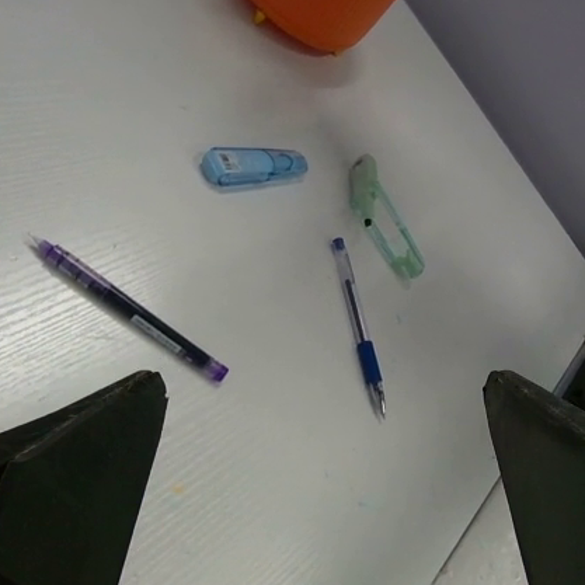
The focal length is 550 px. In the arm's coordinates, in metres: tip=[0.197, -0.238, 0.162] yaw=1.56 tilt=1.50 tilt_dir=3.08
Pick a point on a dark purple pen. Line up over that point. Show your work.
Dark purple pen: at (52, 253)
Where the gripper would land: (143, 507)
Offset right in the image ~ -0.072 m
Offset up in the image ~ 0.113 m
Image right, in the arm's axes = (cos(yaw), sin(yaw)) = (cos(1.56), sin(1.56)) = (0.011, 1.000)
Image up, in the arm's axes = (-sin(yaw), cos(yaw)) = (-1.000, 0.011)
Move = offset right * image right + offset up * image up = -0.072 * (0.011, 1.000) + 0.113 * (-1.000, 0.011) = (-0.114, -0.071) m
Target = tip + move = (0.197, -0.238) + (-0.114, -0.071) = (0.083, -0.309) m
Length of the move = sqrt((-0.114)**2 + (-0.071)**2) = 0.134 m
Lined up before the move (within 0.02 m)? 0.134 >= 0.02, so no
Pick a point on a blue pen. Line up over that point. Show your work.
Blue pen: at (366, 355)
Where the gripper would land: (143, 507)
Offset right in the image ~ 0.128 m
Offset up in the image ~ 0.120 m
Image right, in the arm's axes = (cos(yaw), sin(yaw)) = (cos(1.56), sin(1.56)) = (0.011, 1.000)
Image up, in the arm's axes = (-sin(yaw), cos(yaw)) = (-1.000, 0.011)
Move = offset right * image right + offset up * image up = 0.128 * (0.011, 1.000) + 0.120 * (-1.000, 0.011) = (-0.119, 0.129) m
Target = tip + move = (0.197, -0.238) + (-0.119, 0.129) = (0.078, -0.109) m
Length of the move = sqrt((-0.119)**2 + 0.129**2) = 0.176 m
Lined up before the move (within 0.02 m)? 0.176 >= 0.02, so no
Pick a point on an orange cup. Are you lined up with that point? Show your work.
Orange cup: at (327, 11)
Where the gripper would land: (143, 507)
Offset right in the image ~ 0.053 m
Offset up in the image ~ 0.396 m
Image right, in the arm's axes = (cos(yaw), sin(yaw)) = (cos(1.56), sin(1.56)) = (0.011, 1.000)
Image up, in the arm's axes = (-sin(yaw), cos(yaw)) = (-1.000, 0.011)
Move = offset right * image right + offset up * image up = 0.053 * (0.011, 1.000) + 0.396 * (-1.000, 0.011) = (-0.395, 0.057) m
Target = tip + move = (0.197, -0.238) + (-0.395, 0.057) = (-0.198, -0.181) m
Length of the move = sqrt((-0.395)**2 + 0.057**2) = 0.399 m
Lined up (within 0.02 m)? 0.399 >= 0.02, so no
